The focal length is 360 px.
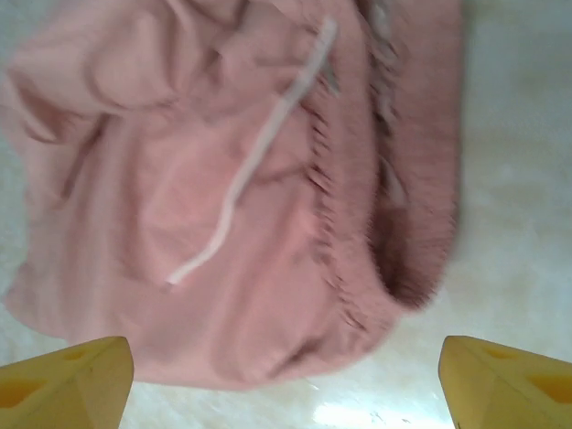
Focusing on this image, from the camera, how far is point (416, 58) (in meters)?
0.201

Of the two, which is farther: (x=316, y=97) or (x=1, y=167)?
(x=1, y=167)

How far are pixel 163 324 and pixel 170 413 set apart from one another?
87 mm

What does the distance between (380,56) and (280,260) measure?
135mm

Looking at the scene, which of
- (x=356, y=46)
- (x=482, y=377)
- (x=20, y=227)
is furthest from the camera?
(x=20, y=227)

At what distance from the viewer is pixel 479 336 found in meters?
0.177

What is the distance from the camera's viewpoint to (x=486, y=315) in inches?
6.93

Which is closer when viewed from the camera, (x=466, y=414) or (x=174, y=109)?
(x=466, y=414)

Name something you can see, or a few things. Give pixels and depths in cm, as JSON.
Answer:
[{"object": "white drawstring", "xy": [242, 174], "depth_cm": 23.4}]

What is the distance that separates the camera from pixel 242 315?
0.751 ft

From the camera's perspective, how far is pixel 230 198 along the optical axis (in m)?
0.241

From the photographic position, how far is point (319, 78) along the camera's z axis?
21.3 centimetres

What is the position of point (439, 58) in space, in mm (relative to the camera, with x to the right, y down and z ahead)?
(83, -85, 194)

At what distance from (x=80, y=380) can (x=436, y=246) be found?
0.536 ft

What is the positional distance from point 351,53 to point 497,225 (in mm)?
120

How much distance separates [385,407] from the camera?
200mm

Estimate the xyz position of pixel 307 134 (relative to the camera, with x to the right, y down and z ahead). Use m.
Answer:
(0.012, -0.047, 0.214)

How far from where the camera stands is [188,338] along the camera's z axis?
0.250 meters
